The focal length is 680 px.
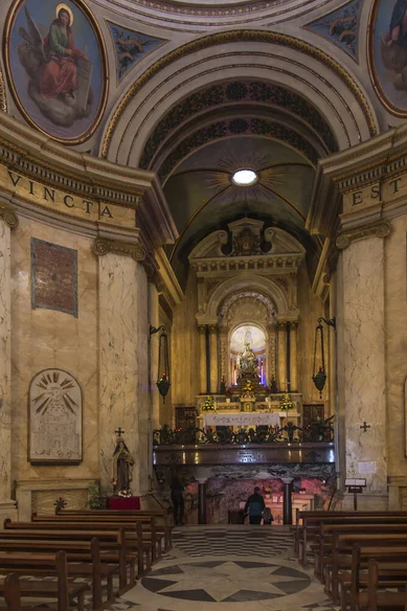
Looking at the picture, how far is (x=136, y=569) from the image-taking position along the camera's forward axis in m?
9.81

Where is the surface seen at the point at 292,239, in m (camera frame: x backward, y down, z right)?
(-26.06, -2.56, 3.42)

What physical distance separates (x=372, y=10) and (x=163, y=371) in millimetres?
13762

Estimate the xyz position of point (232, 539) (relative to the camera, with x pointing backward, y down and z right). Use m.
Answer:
(-12.98, 4.48, 0.56)

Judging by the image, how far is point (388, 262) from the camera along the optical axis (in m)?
14.0

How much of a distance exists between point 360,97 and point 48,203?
7.25 m

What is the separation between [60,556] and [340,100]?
41.6 ft

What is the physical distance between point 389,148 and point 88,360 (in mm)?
7724

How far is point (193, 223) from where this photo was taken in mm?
25303

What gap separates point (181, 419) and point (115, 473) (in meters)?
9.79

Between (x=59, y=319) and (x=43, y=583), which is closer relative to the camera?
(x=43, y=583)

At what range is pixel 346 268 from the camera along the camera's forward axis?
573 inches

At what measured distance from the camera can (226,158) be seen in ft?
72.7

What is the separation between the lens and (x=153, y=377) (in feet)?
57.4

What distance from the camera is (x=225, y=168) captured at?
2283 centimetres

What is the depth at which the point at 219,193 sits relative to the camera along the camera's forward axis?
24191 mm

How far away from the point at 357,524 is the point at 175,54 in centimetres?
1211

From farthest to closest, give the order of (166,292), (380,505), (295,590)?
(166,292) > (380,505) > (295,590)

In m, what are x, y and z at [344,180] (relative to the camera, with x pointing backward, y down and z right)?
(-14.98, -2.77, 3.13)

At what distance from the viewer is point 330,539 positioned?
8.79m

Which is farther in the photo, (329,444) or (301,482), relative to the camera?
(301,482)

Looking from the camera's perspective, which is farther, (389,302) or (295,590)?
(389,302)

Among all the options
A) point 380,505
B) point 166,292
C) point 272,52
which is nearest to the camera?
point 380,505
